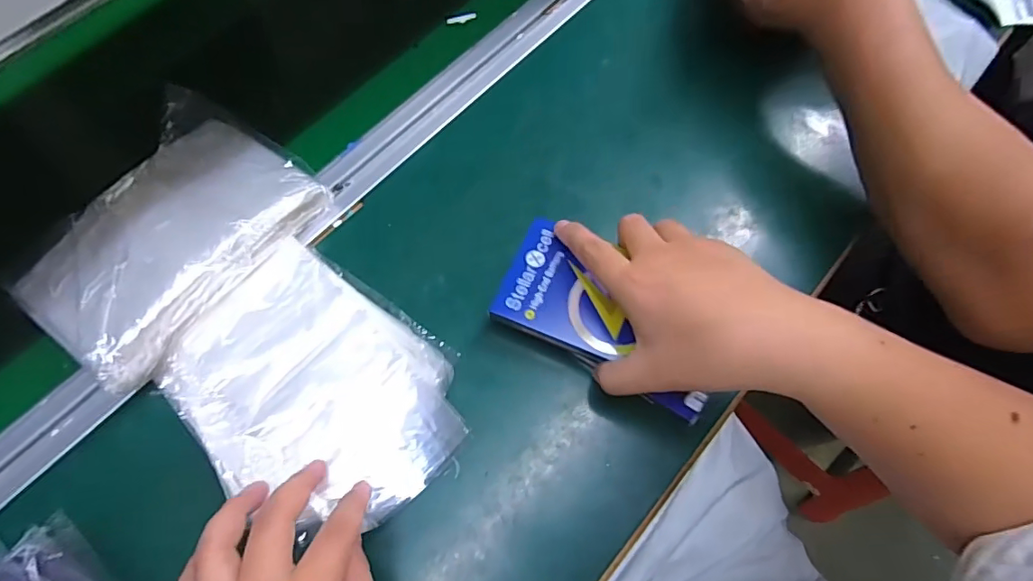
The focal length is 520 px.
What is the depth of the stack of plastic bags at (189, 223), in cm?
35.4
